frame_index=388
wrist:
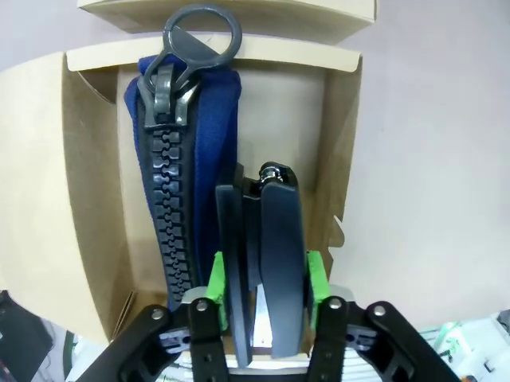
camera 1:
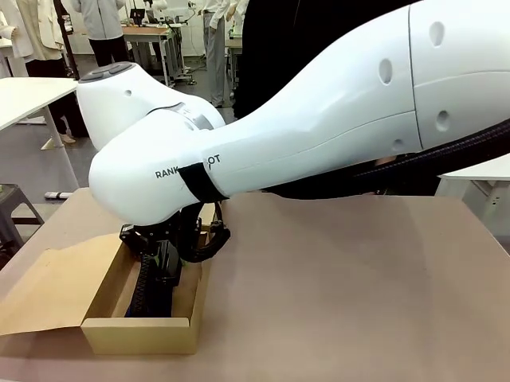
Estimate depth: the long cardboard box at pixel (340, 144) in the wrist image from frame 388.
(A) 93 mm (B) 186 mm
B
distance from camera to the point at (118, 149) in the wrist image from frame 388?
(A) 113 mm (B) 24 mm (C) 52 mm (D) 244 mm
D
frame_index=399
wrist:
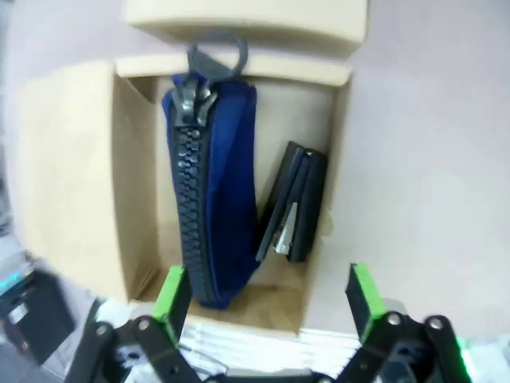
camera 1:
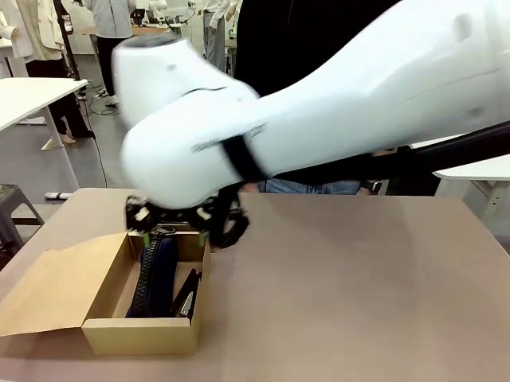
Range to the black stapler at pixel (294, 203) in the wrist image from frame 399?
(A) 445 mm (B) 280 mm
B
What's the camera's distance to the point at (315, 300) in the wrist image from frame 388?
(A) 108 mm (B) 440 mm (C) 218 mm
A
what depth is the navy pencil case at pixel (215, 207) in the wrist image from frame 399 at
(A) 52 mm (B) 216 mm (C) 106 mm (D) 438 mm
B
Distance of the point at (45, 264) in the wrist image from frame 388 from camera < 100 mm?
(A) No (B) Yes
A
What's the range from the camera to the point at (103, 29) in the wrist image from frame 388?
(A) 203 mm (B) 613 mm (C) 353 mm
A
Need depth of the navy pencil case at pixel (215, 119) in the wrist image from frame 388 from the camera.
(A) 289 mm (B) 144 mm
B
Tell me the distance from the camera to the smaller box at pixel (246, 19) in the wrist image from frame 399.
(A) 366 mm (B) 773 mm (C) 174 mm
C
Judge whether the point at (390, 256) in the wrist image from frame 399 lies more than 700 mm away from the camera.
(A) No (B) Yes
A
